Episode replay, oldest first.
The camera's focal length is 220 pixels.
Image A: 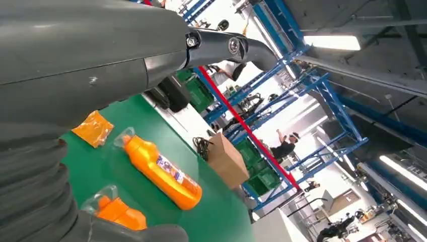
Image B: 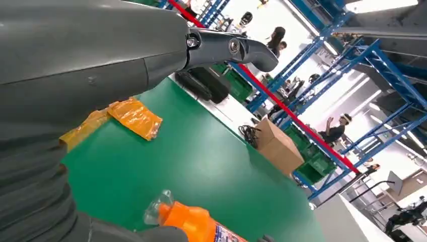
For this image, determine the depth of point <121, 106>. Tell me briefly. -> About 51.4 centimeters from the camera.
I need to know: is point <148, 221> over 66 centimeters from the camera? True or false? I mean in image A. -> false
